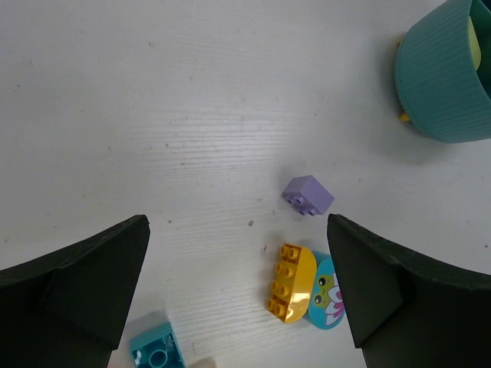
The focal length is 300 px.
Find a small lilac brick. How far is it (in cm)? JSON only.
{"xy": [304, 193], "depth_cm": 25.6}
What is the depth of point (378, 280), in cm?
9.2
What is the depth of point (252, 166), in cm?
27.3
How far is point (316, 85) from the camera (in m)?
0.303
